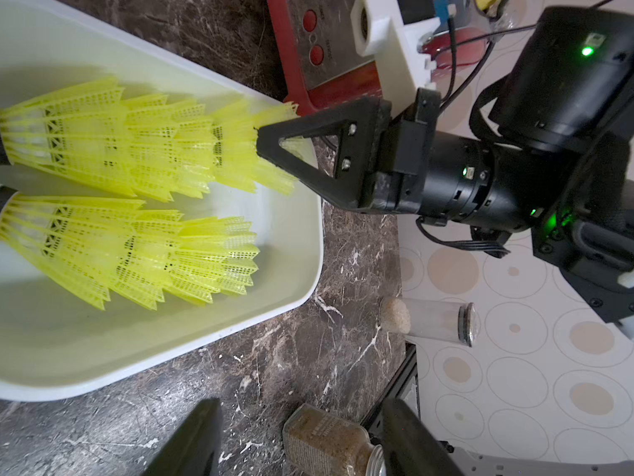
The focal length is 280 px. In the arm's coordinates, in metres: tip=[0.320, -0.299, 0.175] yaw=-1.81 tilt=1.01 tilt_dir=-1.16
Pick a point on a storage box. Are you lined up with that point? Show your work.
Storage box: at (32, 349)
Where the gripper would land if it went straight down: (162, 358)
Offset right in the picture ≈ -0.047 m
Offset up in the picture ≈ 0.009 m
Picture right, in the arm's axes = (cos(yaw), sin(yaw)) = (cos(-1.81), sin(-1.81)) = (-0.237, -0.972)
Picture up, in the arm's axes = (-sin(yaw), cos(yaw)) = (0.972, -0.237)
Move = offset right × picture right + offset up × picture up = -0.047 × (-0.237, -0.972) + 0.009 × (0.972, -0.237) = (0.020, 0.044) m
New position = tip + move = (0.320, -0.299) + (0.020, 0.044) = (0.340, -0.255) m
Length of the move = √(0.020² + 0.044²) = 0.048 m
Lined up (within 0.02 m)? 0.048 ≥ 0.02, so no
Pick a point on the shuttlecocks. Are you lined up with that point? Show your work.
Shuttlecocks: at (110, 147)
Where the gripper would land if it went straight down: (162, 358)
Offset right in the picture ≈ -0.023 m
Offset up in the picture ≈ 0.109 m
Picture right, in the arm's axes = (cos(yaw), sin(yaw)) = (cos(-1.81), sin(-1.81)) = (-0.237, -0.972)
Picture up, in the arm's axes = (-sin(yaw), cos(yaw)) = (0.972, -0.237)
Move = offset right × picture right + offset up × picture up = -0.023 × (-0.237, -0.972) + 0.109 × (0.972, -0.237) = (0.111, -0.003) m
New position = tip + move = (0.320, -0.299) + (0.111, -0.003) = (0.431, -0.302) m
Length of the move = √(0.111² + (-0.003)²) = 0.111 m
Lined up (within 0.02 m)? 0.111 ≥ 0.02, so no
